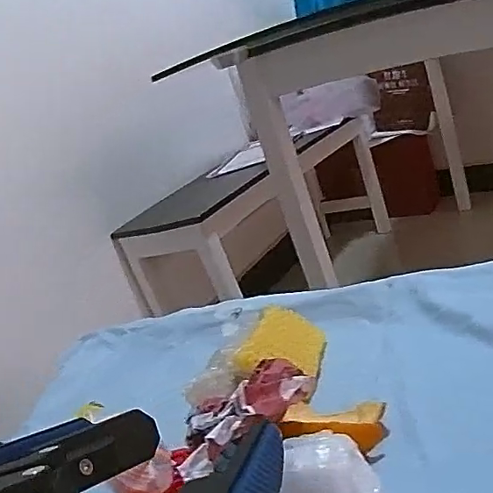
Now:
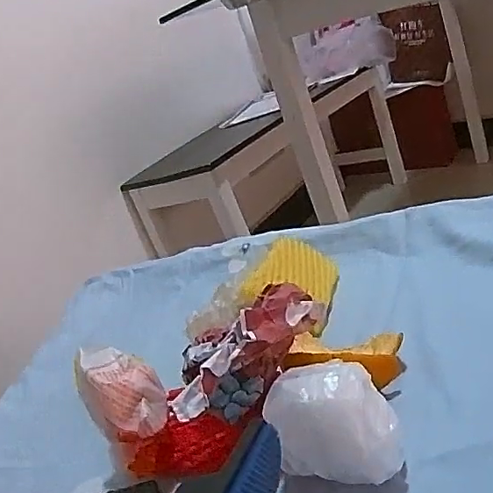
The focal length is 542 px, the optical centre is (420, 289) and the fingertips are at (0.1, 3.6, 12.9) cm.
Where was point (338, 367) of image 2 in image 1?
[327, 438]
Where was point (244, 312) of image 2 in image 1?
[242, 387]
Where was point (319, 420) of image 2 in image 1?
[311, 485]
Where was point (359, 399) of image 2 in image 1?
[346, 467]
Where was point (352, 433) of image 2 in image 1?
out of view
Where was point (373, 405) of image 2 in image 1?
[359, 472]
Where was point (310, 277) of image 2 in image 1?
[300, 344]
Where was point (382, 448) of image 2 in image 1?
out of view
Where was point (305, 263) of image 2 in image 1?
[295, 331]
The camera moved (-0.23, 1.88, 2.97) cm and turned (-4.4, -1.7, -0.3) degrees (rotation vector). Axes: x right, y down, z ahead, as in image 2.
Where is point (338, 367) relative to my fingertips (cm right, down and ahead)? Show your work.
Match in image 1: (327, 438)
Lens distortion: too large to triangulate
Estimated depth ≈ 22.6 cm
Right of the camera = (x - centre x) * depth / focal length = (338 - 420) * 22.6 / 542 = -3.4 cm
Down from the camera = (y - centre y) * depth / focal length = (367 - 289) * 22.6 / 542 = 3.3 cm
Offset = (right, down, depth) - fingertips = (-3.4, 3.3, 22.6) - (0.1, 3.6, 12.9) = (-3.5, -0.3, 9.7) cm
If I closed now, would that point be between the fingertips? no
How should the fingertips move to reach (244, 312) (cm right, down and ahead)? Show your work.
Match in image 1: (242, 387)
Lens distortion: too large to triangulate
Estimated depth ≈ 24.7 cm
Right of the camera ≈ -8.3 cm
Down from the camera ≈ 1.1 cm
Offset = (right, down, depth) - fingertips = (-8.3, 1.1, 24.7) - (0.1, 3.6, 12.9) = (-8.4, -2.5, 11.8) cm
If I closed now, would that point be between the fingertips? no
